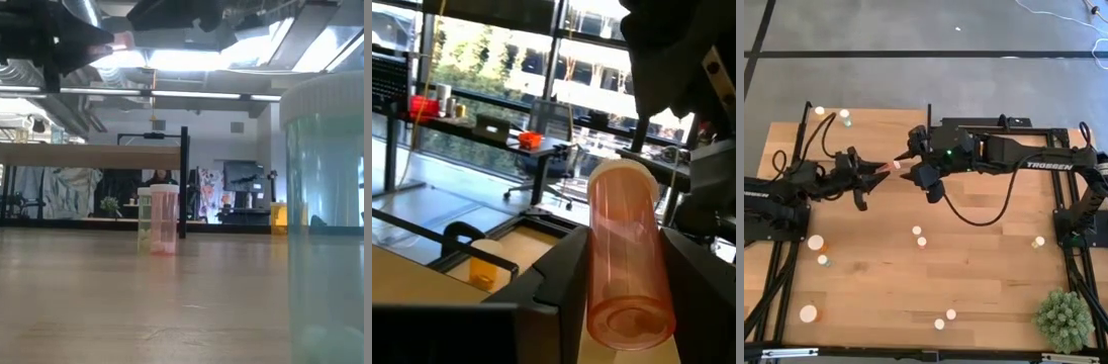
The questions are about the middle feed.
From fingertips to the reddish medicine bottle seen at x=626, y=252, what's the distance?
0.013 meters
